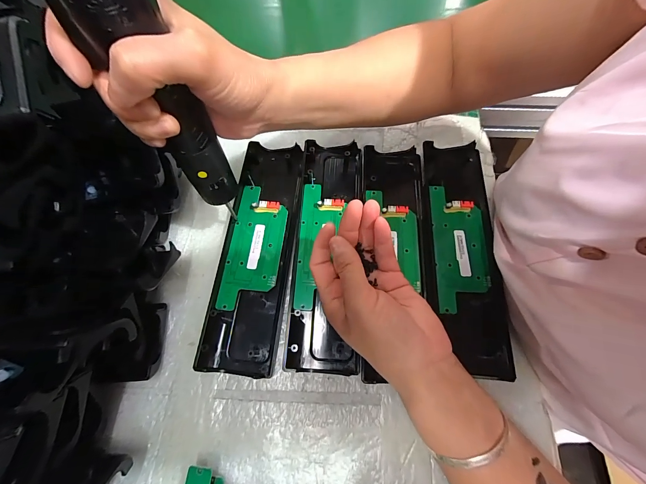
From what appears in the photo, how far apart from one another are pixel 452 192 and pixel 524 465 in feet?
0.793

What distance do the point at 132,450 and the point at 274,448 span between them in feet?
0.399

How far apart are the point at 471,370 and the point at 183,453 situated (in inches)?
10.31

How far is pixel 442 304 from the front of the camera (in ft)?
0.907

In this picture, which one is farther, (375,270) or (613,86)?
(375,270)

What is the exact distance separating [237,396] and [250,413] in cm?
1.9

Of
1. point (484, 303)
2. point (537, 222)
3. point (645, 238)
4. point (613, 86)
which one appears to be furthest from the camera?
point (484, 303)

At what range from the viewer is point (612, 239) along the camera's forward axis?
138 millimetres

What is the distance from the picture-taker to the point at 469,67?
0.813ft

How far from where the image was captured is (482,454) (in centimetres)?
17.4

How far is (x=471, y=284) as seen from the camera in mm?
281

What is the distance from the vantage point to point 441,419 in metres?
0.179

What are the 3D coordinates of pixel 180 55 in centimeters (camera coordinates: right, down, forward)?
(-6.8, -8.9, 13.7)

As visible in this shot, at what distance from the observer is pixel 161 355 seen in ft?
0.902

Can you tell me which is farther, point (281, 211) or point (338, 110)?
point (281, 211)

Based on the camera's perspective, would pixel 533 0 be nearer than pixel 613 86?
No

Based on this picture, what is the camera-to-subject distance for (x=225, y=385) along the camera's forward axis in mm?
264

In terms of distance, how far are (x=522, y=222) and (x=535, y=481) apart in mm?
163

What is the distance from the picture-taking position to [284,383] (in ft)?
0.861

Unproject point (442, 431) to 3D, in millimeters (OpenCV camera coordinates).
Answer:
(75, 119, 179)

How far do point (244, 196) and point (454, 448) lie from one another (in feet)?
0.931

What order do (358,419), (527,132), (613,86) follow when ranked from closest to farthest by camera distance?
(613,86), (358,419), (527,132)

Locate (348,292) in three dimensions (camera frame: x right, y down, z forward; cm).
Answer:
(1.7, 3.4, 19.4)
